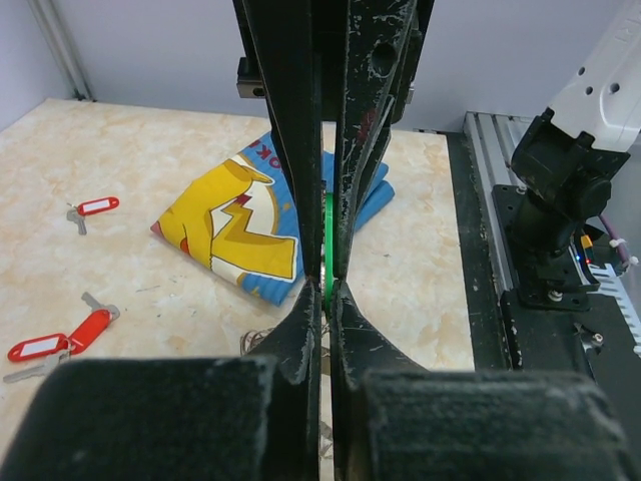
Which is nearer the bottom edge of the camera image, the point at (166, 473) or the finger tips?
The point at (166, 473)
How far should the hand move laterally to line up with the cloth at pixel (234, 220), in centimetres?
Left: 10.7 centimetres
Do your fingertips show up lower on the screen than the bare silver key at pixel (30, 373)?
No
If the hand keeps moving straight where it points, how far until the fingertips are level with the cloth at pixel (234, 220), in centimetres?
About 22.4 centimetres
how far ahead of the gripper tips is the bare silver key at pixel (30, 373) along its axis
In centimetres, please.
About 4.6 centimetres
